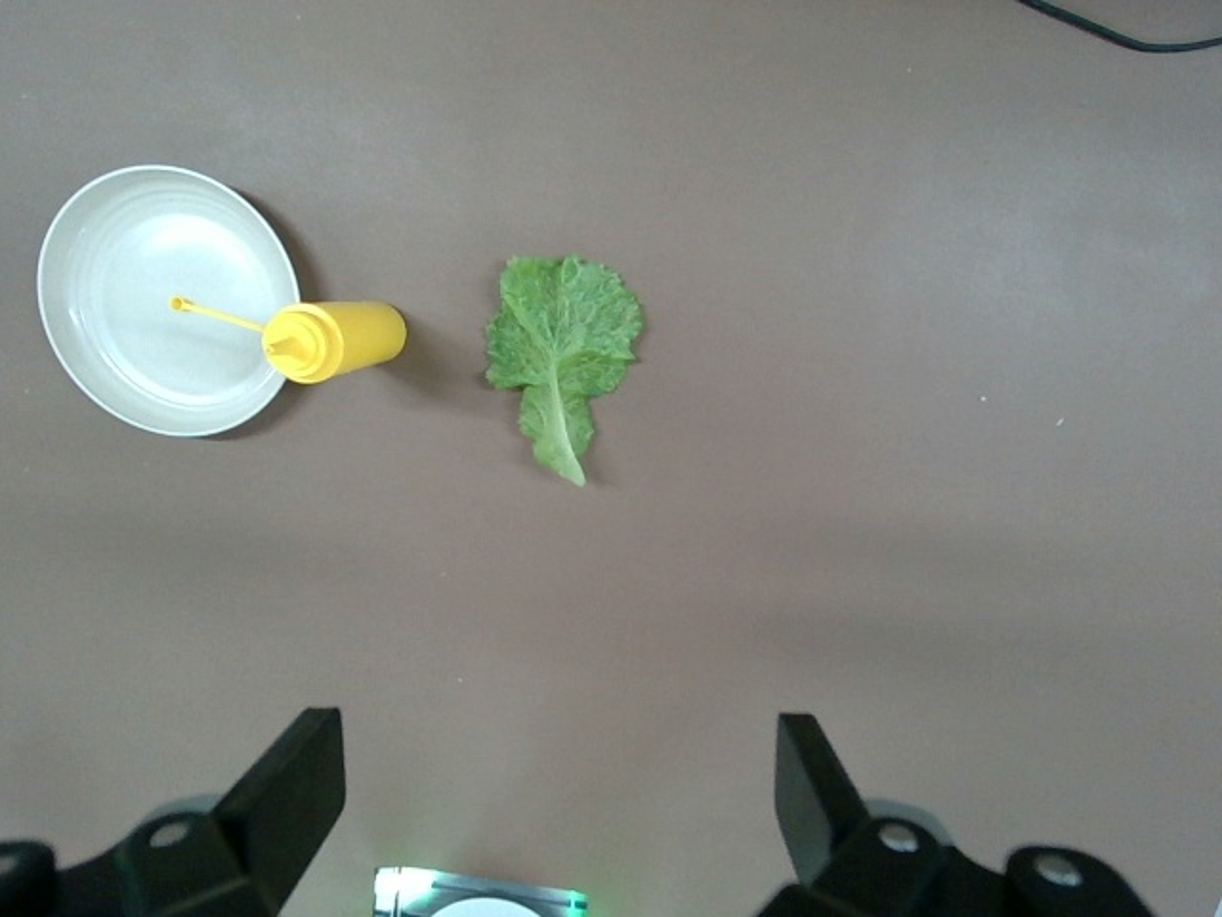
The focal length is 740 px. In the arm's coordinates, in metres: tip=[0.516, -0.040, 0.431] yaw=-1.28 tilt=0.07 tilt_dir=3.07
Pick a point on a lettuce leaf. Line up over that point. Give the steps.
Lettuce leaf: pixel (566, 323)
Where the gripper would land: (610, 438)
Gap right in the image: about -0.032 m
Gap up in the image: about 0.090 m
Image right, in the arm's axes = (cos(yaw), sin(yaw)) = (cos(-1.28), sin(-1.28)) = (0.287, -0.958)
Image up, in the arm's axes = (-sin(yaw), cos(yaw)) = (0.958, 0.287)
Move = gap right * image right + gap up * image up = -0.032 * (0.287, -0.958) + 0.090 * (0.958, 0.287) = (0.077, 0.056) m
New position = tip + move = (0.516, -0.040) + (0.077, 0.056) = (0.593, 0.016) m
Distance to move = sqrt(0.077^2 + 0.056^2) = 0.095 m
Lined up already (within 0.02 m)? 0.095 >= 0.02, so no
